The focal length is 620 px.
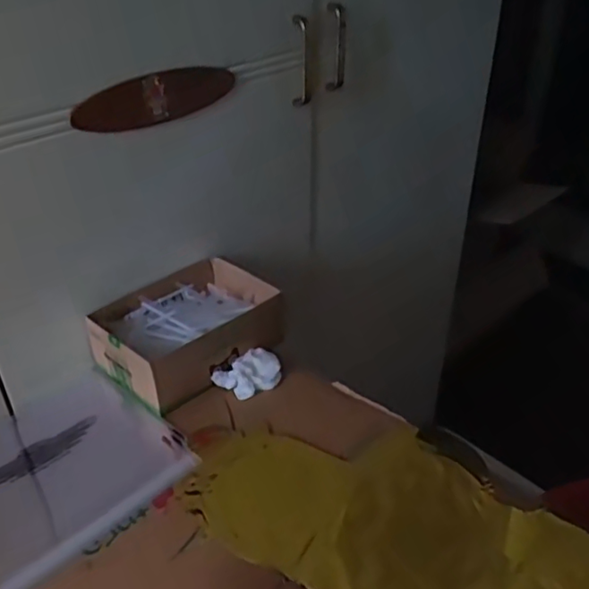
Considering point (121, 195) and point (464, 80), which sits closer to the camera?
point (121, 195)

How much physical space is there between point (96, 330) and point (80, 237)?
0.422ft

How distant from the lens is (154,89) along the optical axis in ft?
2.08

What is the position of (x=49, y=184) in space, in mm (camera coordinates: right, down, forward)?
(-276, -123, 698)

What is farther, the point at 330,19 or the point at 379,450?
the point at 330,19

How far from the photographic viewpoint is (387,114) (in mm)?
1425

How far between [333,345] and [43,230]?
1025 mm

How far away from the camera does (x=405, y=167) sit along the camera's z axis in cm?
142.8

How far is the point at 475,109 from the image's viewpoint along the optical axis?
1.23m

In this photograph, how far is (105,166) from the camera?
0.72m

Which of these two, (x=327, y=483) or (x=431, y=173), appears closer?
(x=327, y=483)

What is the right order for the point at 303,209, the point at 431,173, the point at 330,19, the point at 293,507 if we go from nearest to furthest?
the point at 293,507, the point at 330,19, the point at 303,209, the point at 431,173

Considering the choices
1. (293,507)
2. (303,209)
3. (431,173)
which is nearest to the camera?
(293,507)

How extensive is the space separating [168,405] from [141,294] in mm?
154

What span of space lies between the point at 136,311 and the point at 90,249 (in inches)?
3.96

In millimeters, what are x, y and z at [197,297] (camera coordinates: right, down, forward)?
(-115, 4, 732)

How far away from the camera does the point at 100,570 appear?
1.620ft

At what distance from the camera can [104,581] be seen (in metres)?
0.49

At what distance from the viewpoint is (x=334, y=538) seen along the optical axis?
1.698 ft

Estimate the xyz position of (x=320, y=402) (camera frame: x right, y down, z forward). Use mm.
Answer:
(28, 114, 653)

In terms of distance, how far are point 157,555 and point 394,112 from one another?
3.783 feet

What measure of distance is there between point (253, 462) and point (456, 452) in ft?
0.64

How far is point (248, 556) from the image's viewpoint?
50.5 centimetres
